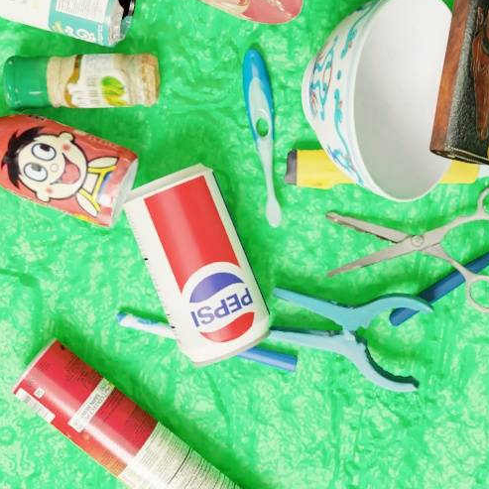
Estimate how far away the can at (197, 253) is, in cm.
65.7
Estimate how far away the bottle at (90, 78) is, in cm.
67.3
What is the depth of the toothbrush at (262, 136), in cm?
68.5
